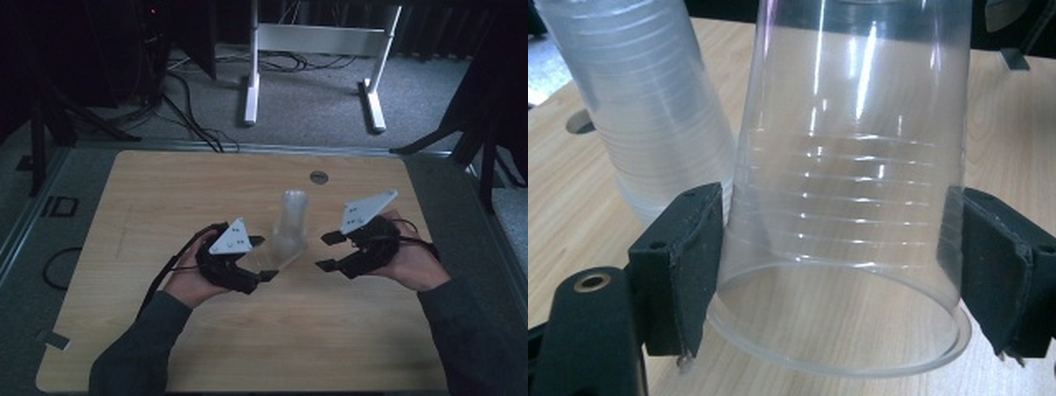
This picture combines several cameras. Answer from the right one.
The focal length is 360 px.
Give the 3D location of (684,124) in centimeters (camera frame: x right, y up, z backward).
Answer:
(-4.8, 3.2, -15.9)

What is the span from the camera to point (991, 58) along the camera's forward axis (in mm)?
409

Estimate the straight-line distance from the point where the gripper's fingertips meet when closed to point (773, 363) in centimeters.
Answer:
13.7

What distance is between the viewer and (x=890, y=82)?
6.7cm

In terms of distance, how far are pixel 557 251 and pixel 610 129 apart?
182 mm

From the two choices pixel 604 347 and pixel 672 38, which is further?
pixel 672 38

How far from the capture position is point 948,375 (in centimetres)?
20.1

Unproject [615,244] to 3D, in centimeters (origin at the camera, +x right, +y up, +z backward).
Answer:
(-13.7, -3.7, -28.3)

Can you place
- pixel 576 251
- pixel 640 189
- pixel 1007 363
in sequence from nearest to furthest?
1. pixel 640 189
2. pixel 1007 363
3. pixel 576 251

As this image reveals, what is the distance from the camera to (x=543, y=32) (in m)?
1.962

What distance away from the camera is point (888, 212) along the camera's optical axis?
0.067 meters

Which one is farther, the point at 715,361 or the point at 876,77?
the point at 715,361

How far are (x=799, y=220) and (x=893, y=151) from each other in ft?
0.073

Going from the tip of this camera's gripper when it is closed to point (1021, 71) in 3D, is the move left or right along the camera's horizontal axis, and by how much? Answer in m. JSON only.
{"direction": "right", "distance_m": 0.241}

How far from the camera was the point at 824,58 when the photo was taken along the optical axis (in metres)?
0.069

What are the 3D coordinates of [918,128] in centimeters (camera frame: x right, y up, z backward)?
(2.4, 1.3, -6.8)

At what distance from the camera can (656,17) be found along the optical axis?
0.130 m

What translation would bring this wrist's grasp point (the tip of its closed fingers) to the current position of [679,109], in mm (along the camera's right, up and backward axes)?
(-60, 45, -41)

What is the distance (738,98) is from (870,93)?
0.352 m

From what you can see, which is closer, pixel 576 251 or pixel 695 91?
pixel 695 91

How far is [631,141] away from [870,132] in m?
0.125

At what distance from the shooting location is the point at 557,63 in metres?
1.749

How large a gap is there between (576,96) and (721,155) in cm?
34.7

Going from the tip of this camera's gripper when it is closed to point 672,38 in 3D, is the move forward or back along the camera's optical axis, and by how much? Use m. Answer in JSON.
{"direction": "forward", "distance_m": 0.026}

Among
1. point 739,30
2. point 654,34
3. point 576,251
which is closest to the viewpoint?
point 654,34

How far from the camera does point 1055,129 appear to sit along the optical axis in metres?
0.322
